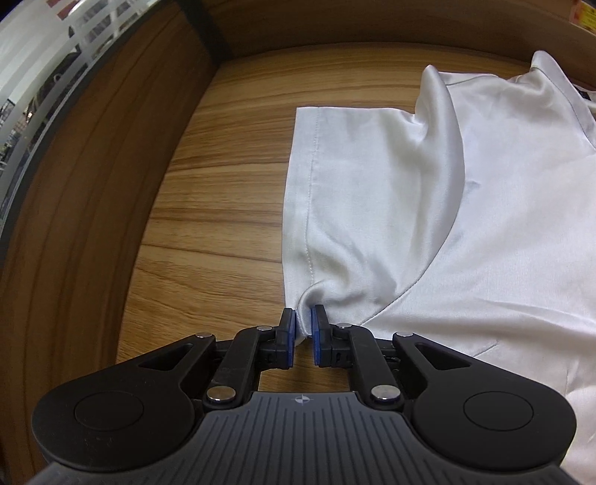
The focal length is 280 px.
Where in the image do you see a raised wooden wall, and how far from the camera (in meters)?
[93,186], 0.167 meters

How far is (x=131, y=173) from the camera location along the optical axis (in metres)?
0.200

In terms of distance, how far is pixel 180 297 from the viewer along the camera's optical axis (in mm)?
184

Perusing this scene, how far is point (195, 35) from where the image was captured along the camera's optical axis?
231 millimetres

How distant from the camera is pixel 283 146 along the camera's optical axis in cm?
19.7

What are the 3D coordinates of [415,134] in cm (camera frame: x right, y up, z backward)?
(7.6, 7.8, -16.4)

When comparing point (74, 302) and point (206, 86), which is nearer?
point (74, 302)

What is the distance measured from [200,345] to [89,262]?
0.535ft

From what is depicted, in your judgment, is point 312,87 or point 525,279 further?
point 312,87

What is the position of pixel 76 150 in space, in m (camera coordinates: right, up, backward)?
(-0.170, 0.076, -0.147)

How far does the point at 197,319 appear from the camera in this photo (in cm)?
17.6

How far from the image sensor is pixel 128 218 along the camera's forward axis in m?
0.203

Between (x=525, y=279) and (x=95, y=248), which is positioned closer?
(x=525, y=279)

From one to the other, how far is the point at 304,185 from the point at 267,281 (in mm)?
67

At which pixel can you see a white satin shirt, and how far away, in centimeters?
[465,194], 15.0 centimeters

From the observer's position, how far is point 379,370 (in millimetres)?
68

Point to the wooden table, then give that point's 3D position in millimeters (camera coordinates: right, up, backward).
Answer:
[223,179], at (-61, 55, -203)

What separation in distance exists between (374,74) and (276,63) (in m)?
0.107

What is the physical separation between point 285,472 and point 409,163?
17.3cm

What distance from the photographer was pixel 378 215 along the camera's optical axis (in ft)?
0.527
